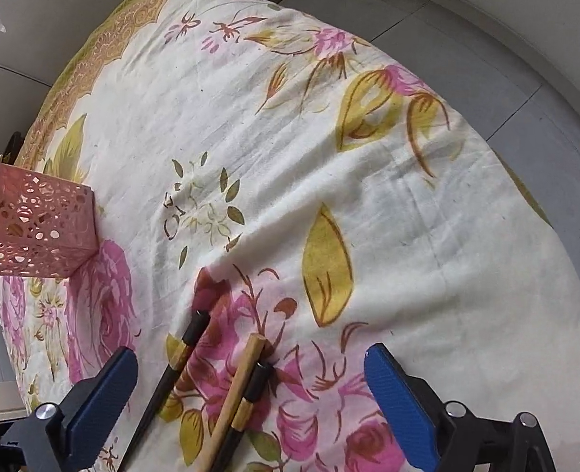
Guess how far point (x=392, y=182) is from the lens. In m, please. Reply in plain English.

In this image, the depth of point (x=392, y=182) is roughly 0.124 m.

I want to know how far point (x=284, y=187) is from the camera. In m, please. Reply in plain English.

In this image, the depth of point (x=284, y=187) is roughly 0.146 m.

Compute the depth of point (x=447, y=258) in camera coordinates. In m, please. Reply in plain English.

Judging by eye, point (x=447, y=258) is 0.110 m from the camera.

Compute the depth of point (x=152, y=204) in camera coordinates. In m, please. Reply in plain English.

The distance from the camera to point (x=152, y=204) comes out to 0.187 m.

